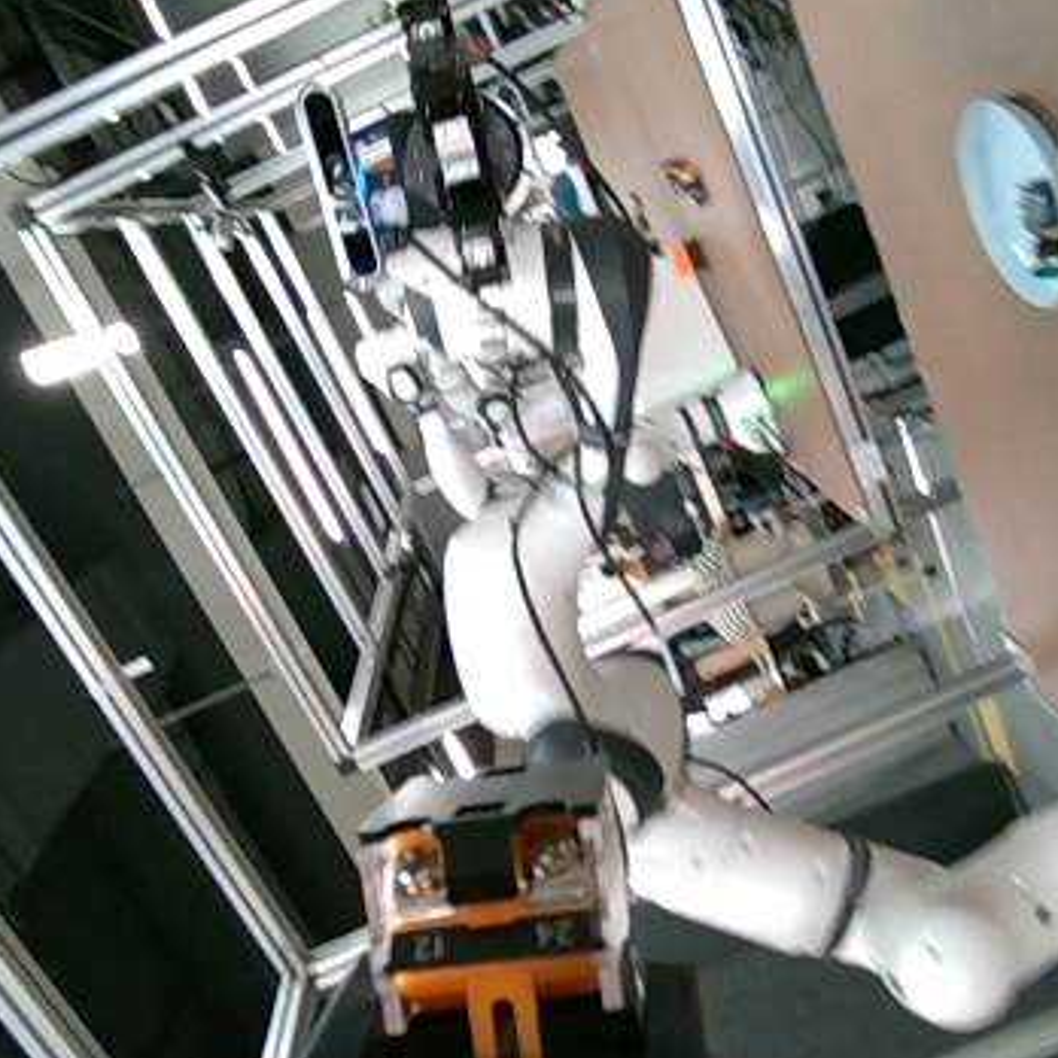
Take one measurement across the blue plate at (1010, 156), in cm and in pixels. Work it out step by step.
Physical span ≈ 18.1 cm
Edges: (997, 100), (1035, 303)
Apparent span = √((1035 - 997)² + (303 - 100)²) = 207 px
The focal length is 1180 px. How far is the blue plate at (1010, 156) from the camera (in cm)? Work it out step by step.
Depth = focal length · physical span / apparent span = 1180 · 18.1 / 207 = 103.2 cm
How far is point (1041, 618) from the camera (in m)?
1.54
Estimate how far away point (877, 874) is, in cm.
99.1
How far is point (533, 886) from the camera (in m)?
0.14
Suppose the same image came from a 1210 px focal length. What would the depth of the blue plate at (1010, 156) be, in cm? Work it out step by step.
Depth = focal length · physical span / apparent span = 1210 · 18.1 / 207 = 105.8 cm
